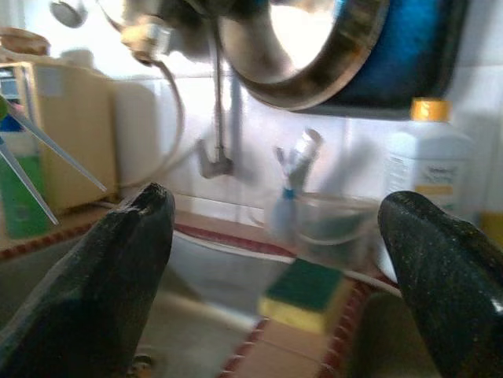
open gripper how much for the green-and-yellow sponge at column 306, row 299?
Roughly 8.0 cm.
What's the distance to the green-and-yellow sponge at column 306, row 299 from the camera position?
Roughly 33.0 cm.
